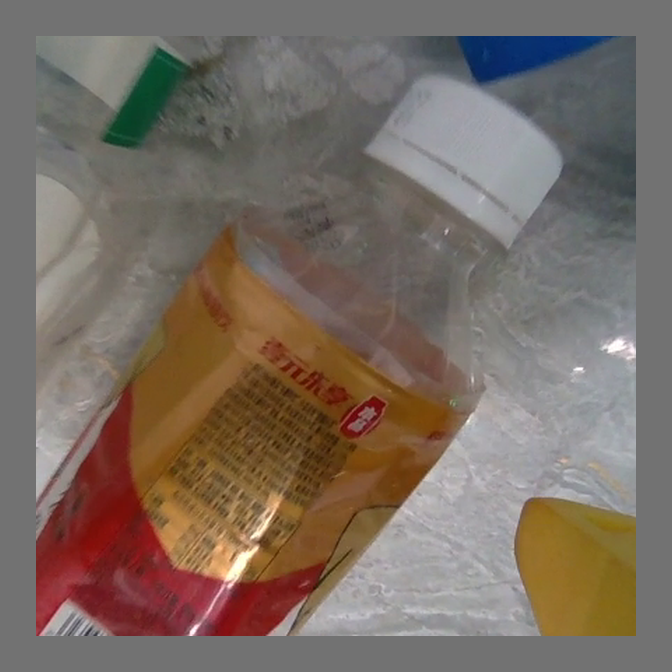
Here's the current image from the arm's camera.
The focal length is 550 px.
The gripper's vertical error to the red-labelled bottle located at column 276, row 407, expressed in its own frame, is 2.5 centimeters up.
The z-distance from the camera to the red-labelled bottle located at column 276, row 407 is 8.2 centimeters.
